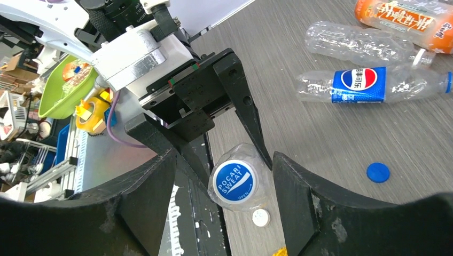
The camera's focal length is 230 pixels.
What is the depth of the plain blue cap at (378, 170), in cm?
34.5
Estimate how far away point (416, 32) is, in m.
0.364
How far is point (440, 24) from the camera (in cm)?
34.0
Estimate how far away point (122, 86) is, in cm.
14.7
